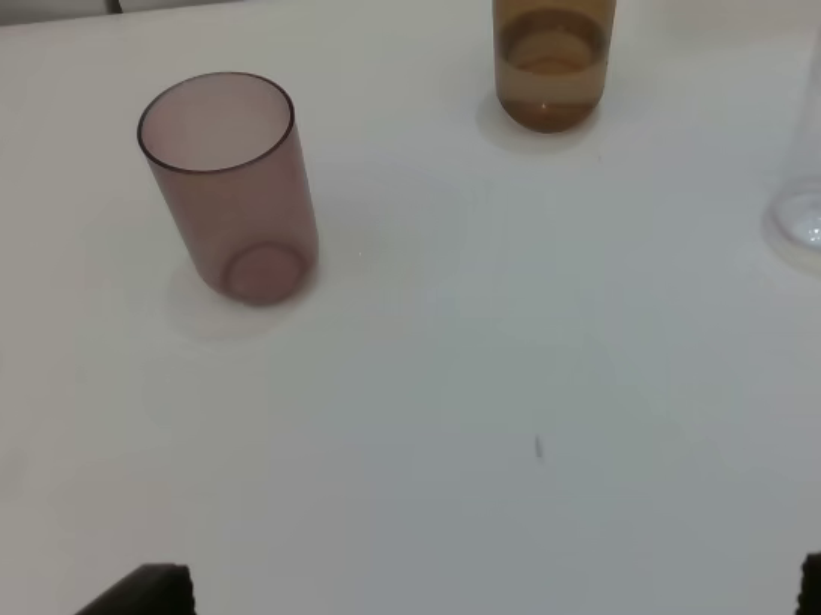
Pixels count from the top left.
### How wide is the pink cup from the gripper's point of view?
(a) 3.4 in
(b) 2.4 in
(b)

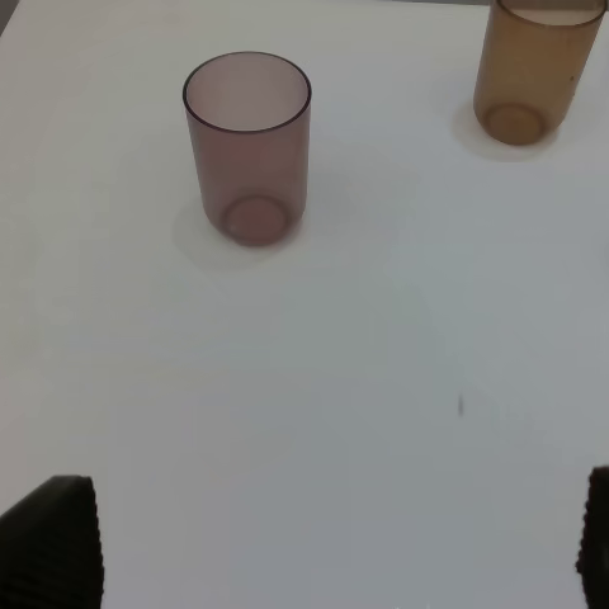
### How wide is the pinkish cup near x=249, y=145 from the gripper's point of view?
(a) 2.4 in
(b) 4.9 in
(a)

